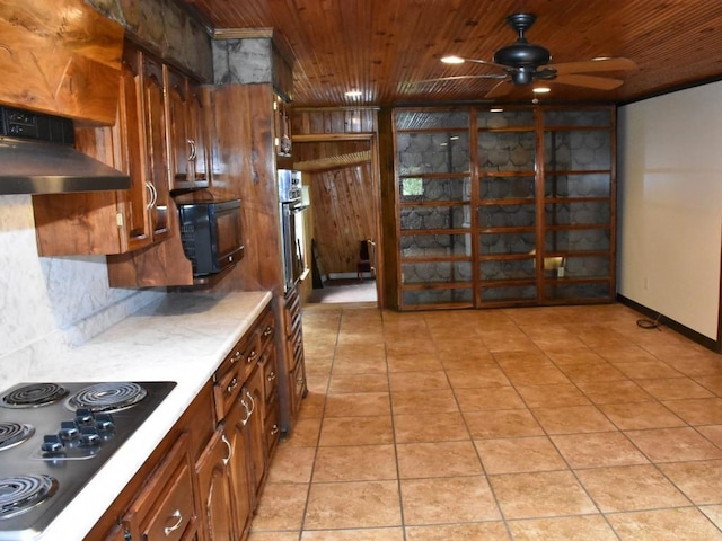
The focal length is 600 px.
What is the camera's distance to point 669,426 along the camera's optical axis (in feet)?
11.7

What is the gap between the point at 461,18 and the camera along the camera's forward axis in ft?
10.2

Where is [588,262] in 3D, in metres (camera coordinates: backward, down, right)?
(-6.80, -0.10, 2.58)

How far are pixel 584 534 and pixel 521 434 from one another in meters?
1.01

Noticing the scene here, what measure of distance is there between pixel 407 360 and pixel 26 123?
389 centimetres

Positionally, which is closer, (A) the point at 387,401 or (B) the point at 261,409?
(B) the point at 261,409

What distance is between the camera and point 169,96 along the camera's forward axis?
273 cm

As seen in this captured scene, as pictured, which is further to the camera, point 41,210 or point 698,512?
point 698,512

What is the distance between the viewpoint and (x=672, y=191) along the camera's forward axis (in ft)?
18.5

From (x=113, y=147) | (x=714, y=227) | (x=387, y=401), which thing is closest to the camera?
(x=113, y=147)

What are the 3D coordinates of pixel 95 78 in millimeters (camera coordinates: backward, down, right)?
(-1827, -586, -810)

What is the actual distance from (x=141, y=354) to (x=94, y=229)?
0.52m

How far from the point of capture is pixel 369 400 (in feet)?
13.7

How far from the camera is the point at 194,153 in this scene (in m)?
3.11

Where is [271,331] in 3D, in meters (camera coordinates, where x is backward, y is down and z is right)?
(-3.38, 0.35, -0.51)

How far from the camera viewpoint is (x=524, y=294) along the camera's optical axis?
6.80 metres

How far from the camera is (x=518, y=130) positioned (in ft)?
21.4

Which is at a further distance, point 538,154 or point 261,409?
point 538,154

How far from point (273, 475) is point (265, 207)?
1480mm

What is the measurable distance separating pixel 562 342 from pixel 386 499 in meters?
3.04

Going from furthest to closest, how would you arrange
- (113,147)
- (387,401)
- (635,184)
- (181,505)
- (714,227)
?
(635,184), (714,227), (387,401), (113,147), (181,505)

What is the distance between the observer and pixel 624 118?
6.57 m

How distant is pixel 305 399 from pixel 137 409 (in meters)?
2.57
